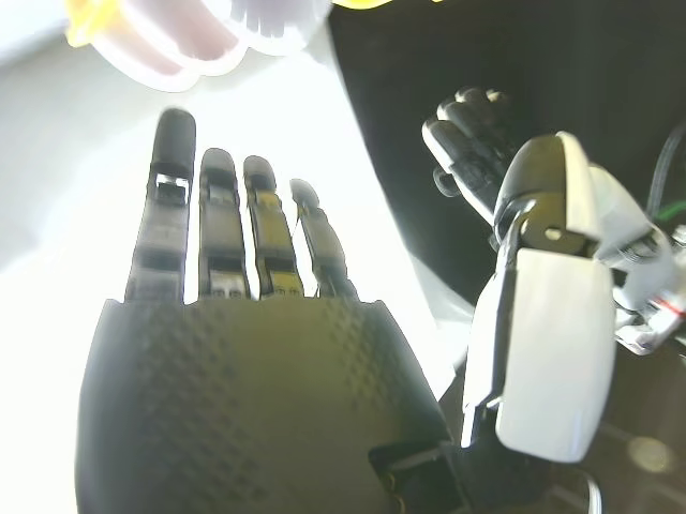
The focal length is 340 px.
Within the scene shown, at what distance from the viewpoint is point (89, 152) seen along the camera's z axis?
0.294 m

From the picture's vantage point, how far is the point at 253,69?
0.352 metres

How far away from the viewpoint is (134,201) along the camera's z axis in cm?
31.9

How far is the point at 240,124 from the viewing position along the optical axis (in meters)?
0.357

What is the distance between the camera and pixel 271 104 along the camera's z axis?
14.55 inches

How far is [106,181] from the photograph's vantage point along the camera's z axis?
0.304 metres

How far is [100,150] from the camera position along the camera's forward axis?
0.977 ft

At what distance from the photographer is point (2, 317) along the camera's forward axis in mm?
267

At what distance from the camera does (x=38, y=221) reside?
0.278 metres
